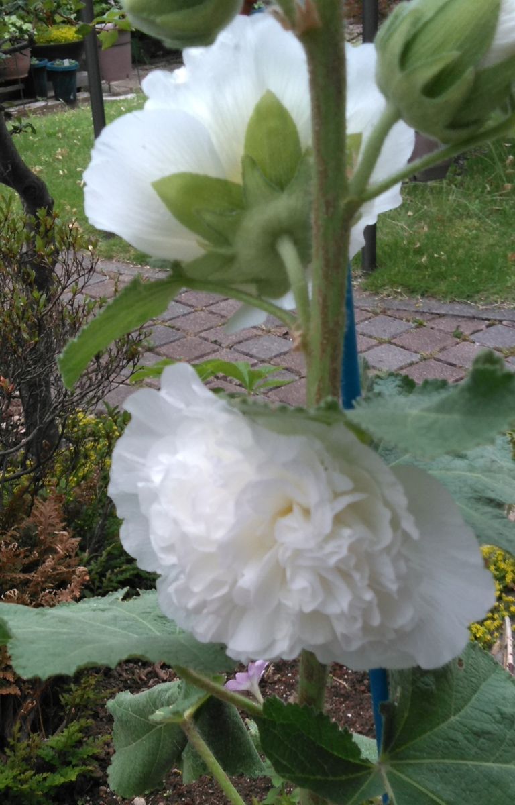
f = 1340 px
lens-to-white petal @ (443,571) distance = 33.7 centimetres
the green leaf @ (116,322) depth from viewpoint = 38.4 centimetres
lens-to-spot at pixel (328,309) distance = 35.2 centimetres
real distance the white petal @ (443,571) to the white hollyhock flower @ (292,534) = 4.0 centimetres
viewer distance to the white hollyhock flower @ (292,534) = 33.1 centimetres
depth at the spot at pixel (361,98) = 37.9 centimetres
